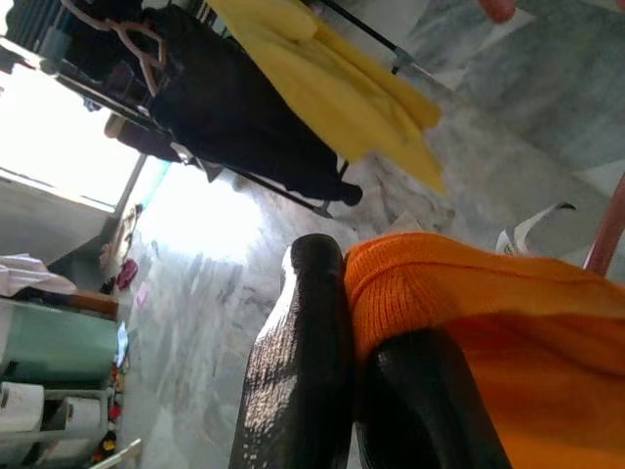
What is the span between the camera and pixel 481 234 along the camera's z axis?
90.1 cm

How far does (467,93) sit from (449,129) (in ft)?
0.352

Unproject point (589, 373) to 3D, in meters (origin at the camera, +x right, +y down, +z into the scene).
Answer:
(0.075, 0.039, 0.107)

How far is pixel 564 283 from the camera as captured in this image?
100mm

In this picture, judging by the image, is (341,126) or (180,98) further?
(341,126)

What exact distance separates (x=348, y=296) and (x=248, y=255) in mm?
1507

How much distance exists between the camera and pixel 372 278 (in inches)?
2.58

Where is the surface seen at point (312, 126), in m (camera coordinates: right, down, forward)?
(-0.006, -0.161, 0.599)

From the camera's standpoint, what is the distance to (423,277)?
6.4 centimetres

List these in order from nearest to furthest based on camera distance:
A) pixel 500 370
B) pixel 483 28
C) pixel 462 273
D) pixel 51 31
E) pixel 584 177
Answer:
pixel 462 273 < pixel 500 370 < pixel 51 31 < pixel 584 177 < pixel 483 28

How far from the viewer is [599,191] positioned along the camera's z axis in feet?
2.578

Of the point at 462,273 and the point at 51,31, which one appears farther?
the point at 51,31

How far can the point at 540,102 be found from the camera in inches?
35.64

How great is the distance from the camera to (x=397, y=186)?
111.8cm

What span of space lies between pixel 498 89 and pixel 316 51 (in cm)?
60.5

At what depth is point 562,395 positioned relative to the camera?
0.105m

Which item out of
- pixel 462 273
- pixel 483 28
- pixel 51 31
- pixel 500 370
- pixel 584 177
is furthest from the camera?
pixel 483 28

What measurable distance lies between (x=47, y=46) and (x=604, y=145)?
0.994 m

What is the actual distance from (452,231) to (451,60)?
0.526 m

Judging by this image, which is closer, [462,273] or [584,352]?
[462,273]

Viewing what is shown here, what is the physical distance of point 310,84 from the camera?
1.809 feet

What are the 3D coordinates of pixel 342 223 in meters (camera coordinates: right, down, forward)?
(0.083, -0.028, 1.231)

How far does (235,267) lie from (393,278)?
1560mm
